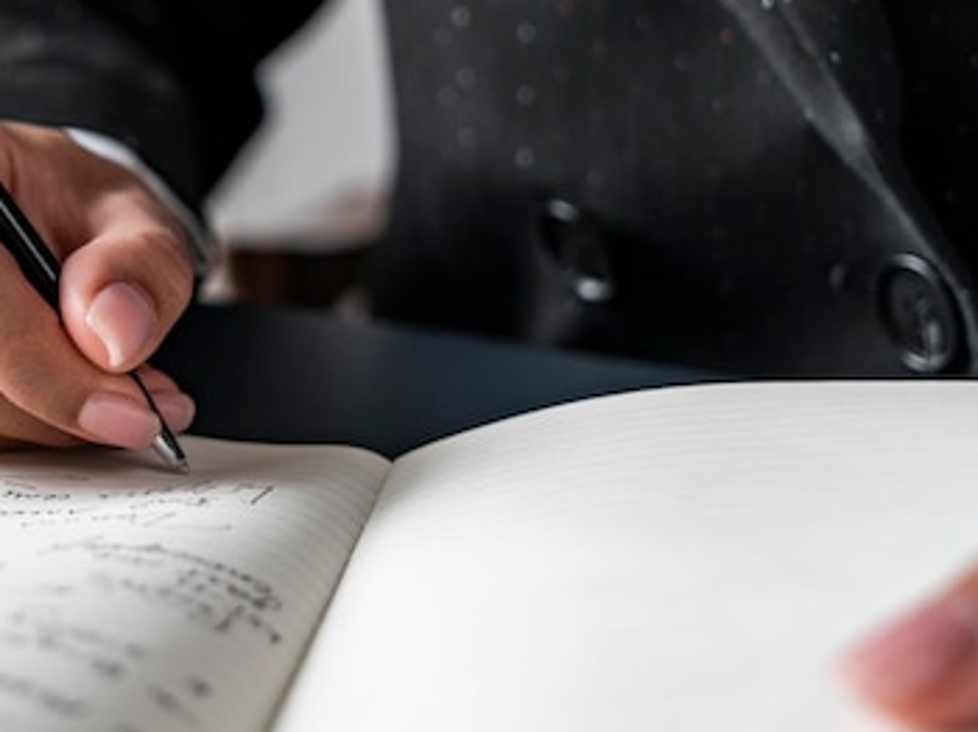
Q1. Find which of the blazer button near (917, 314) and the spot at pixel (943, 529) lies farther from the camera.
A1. The blazer button near (917, 314) is the farther one.

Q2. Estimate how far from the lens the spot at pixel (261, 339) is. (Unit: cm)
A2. The camera is 70.1 cm from the spot at pixel (261, 339).

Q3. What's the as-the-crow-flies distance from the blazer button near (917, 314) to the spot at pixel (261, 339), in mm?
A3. 140 mm or so.

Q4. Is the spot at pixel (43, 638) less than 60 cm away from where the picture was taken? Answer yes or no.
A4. yes

